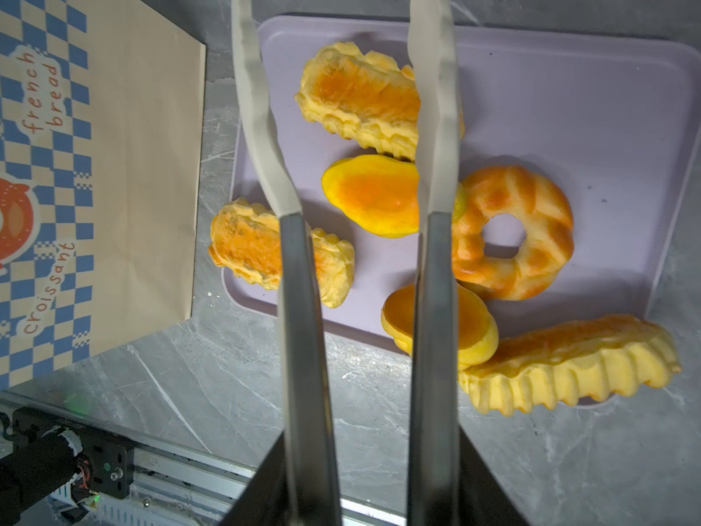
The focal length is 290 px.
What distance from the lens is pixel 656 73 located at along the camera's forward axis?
204 mm

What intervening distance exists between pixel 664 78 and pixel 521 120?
0.103 metres

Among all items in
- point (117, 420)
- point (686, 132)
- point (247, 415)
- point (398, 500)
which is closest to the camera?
point (686, 132)

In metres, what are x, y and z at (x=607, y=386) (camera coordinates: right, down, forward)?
(0.166, 0.075, 0.181)

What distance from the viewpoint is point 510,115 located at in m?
0.236

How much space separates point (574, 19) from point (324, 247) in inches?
10.39

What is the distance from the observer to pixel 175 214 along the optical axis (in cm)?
31.0

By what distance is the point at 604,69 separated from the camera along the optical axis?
0.700ft

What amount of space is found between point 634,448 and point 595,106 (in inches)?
10.55

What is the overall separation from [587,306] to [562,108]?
0.154 m

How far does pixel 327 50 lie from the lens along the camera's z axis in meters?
0.240

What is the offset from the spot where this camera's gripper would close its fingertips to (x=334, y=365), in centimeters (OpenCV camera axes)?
(-2.0, 5.1, 21.3)

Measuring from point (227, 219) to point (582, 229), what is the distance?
0.303 m

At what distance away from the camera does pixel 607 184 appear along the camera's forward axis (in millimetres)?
220

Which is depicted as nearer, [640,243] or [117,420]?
[640,243]

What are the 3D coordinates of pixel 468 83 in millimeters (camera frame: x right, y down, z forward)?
(102, -145, 243)

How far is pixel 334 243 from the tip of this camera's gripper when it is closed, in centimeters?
17.3

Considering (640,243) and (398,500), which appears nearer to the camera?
(640,243)

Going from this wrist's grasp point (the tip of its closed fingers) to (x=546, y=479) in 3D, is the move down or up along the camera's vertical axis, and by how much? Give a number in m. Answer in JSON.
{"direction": "down", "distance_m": 0.135}

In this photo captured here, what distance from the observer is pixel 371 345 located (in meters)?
0.286

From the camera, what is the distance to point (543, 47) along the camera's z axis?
0.225 metres

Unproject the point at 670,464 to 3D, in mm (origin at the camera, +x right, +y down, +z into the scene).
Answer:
(264, 157, 228)

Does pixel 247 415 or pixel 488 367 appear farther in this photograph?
pixel 247 415

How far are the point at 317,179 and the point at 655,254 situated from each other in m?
0.290

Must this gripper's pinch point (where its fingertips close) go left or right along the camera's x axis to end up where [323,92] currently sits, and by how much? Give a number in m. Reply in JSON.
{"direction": "left", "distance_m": 0.027}

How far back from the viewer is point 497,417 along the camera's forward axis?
0.873ft

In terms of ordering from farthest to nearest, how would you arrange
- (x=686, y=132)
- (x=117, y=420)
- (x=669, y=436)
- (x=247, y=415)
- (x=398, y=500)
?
(x=117, y=420)
(x=247, y=415)
(x=398, y=500)
(x=669, y=436)
(x=686, y=132)
